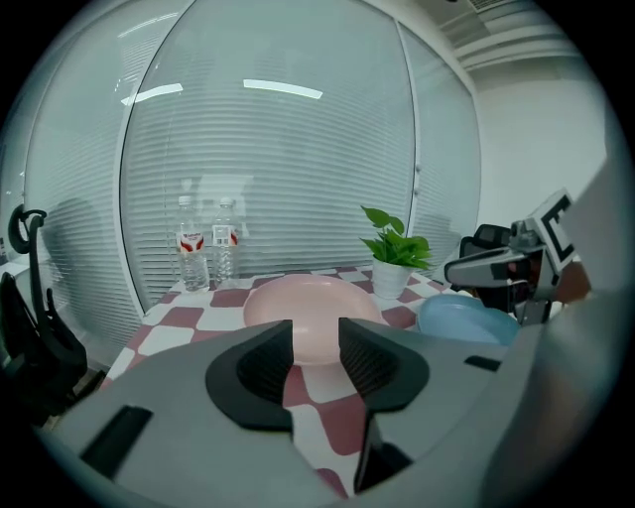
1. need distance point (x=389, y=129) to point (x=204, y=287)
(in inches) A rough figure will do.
approx. 32 inches
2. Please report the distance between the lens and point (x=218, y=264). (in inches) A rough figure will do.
approx. 13 inches
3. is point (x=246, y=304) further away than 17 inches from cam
no
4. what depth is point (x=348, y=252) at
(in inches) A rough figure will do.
approx. 22 inches
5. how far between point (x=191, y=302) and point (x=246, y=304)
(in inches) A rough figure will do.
approx. 6 inches
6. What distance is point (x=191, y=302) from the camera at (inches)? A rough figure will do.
approx. 10 inches
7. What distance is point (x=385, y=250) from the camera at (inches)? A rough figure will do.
approx. 13 inches
